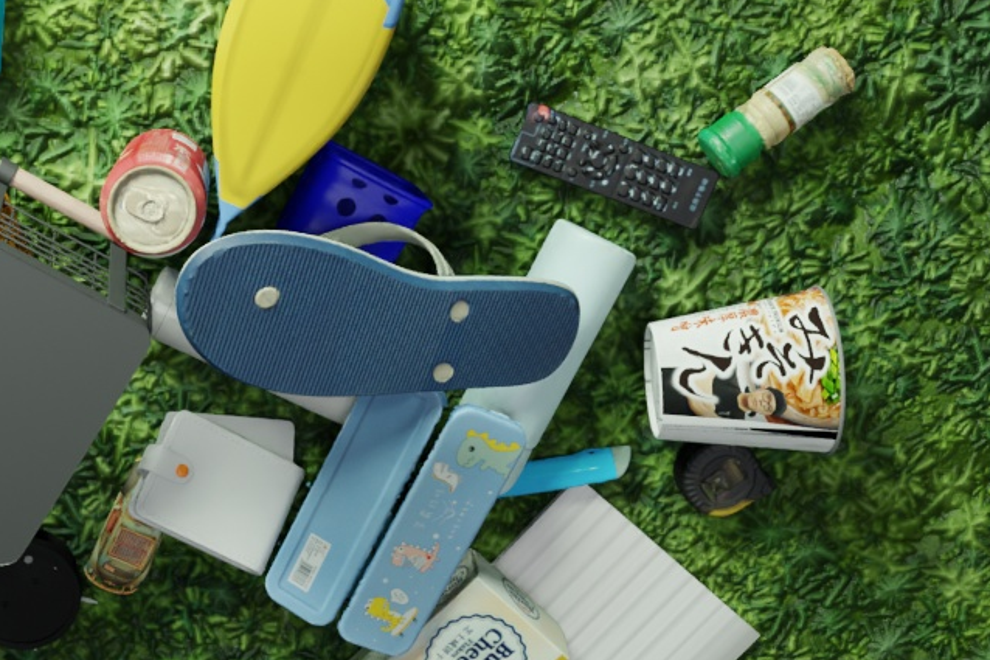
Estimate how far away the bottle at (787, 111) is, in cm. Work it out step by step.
Opposite edges: (708, 160), (846, 60)
Real size parallel to the image plane: about 12.3 cm
Size in pixels = sqrt((846 - 708)^2 + (160 - 60)^2) = 170 px
Focal length: about 1420 px
Depth = focal length * real size / size in pixels = 1420 * 12.3 / 170 = 102.7 cm
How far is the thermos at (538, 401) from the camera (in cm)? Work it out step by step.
Opposite edges: (631, 253), (522, 455)
Real size parallel to the image plane: about 17.0 cm
Size in pixels = sqrt((631 - 522)^2 + (455 - 253)^2) = 230 px
Depth = focal length * real size / size in pixels = 1420 * 17.0 / 230 = 105.0 cm
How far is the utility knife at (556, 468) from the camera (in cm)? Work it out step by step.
Opposite edges: (500, 493), (626, 470)
Real size parallel to the image plane: about 9.9 cm
Size in pixels = sqrt((626 - 500)^2 + (493 - 470)^2) = 128 px
Depth = focal length * real size / size in pixels = 1420 * 9.9 / 128 = 109.8 cm
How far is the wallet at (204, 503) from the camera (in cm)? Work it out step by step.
Opposite edges: (143, 452), (288, 513)
Real size parallel to the image plane: about 11.8 cm
Size in pixels = sqrt((288 - 143)^2 + (513 - 452)^2) = 157 px
Depth = focal length * real size / size in pixels = 1420 * 11.8 / 157 = 106.7 cm
